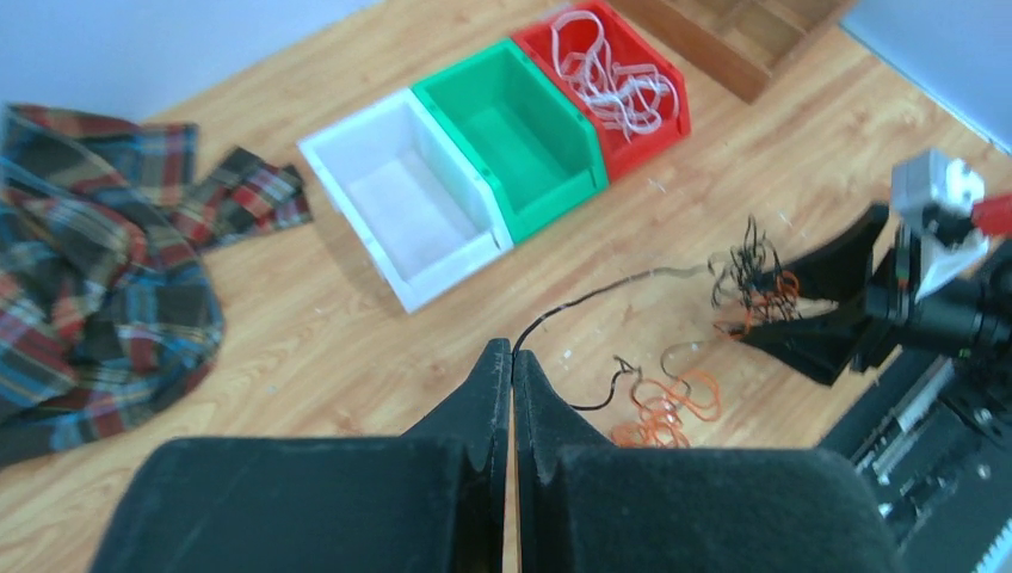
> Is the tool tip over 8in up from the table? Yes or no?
Yes
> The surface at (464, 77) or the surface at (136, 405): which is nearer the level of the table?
The surface at (136, 405)
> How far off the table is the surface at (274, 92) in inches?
0.0in
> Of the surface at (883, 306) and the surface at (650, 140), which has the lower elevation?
The surface at (650, 140)
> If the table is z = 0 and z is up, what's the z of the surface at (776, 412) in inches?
0.0in
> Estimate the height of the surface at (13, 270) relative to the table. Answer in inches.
2.0in
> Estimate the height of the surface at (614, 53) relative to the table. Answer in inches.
1.9in
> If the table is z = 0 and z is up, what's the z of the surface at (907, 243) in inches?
7.8in
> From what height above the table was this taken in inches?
18.8in
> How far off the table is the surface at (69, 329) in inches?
1.5in
